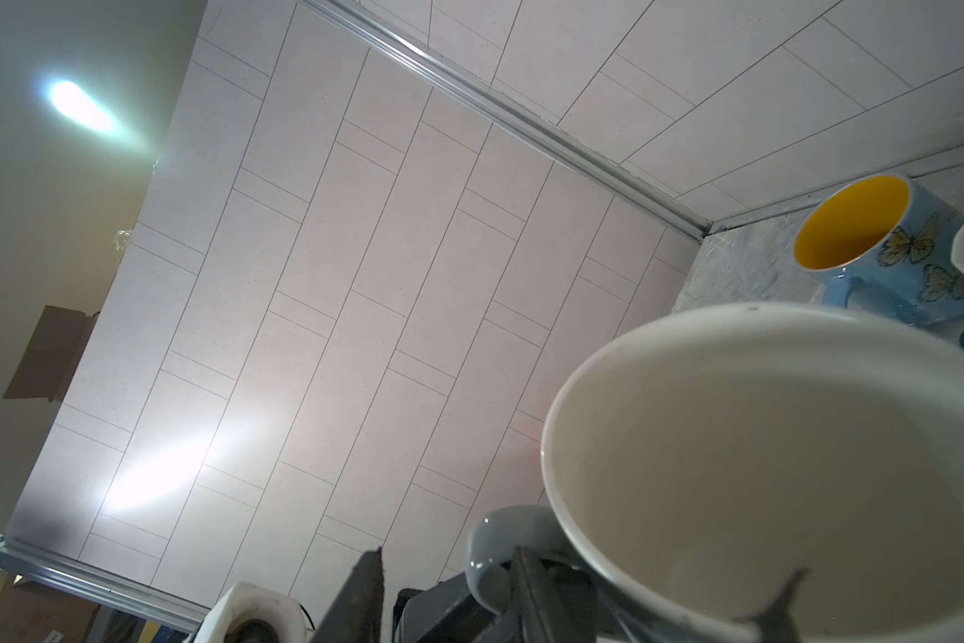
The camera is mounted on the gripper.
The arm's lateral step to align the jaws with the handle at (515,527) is 2.2 cm right.
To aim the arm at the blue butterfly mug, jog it 36.0 cm right and 1.3 cm up.
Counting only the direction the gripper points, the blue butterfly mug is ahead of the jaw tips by 23.4 cm.
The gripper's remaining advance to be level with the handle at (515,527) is 1.5 cm.
